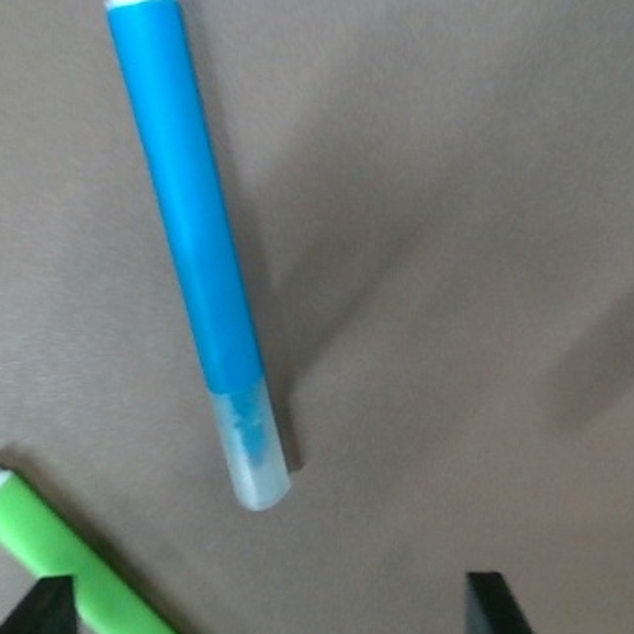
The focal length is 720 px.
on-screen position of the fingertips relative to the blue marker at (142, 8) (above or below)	Below.
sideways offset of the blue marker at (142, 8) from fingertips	26 millimetres left.
